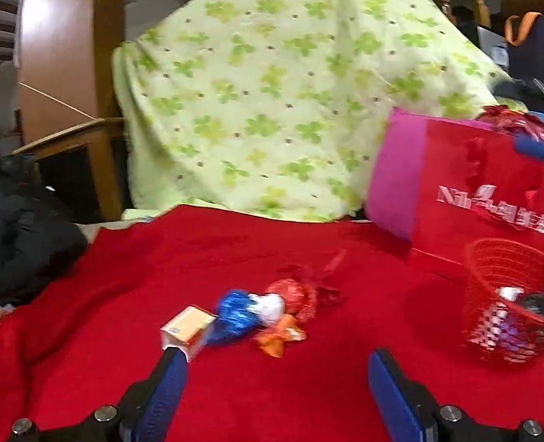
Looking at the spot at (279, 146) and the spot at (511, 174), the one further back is the spot at (279, 146).
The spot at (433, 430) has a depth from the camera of two inches.
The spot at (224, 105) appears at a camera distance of forty-five inches.
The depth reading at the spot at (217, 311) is nineteen inches.
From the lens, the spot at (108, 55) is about thirty-nine inches away.
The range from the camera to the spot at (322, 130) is forty-six inches.
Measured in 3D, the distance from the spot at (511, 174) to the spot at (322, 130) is thirty-two inches.
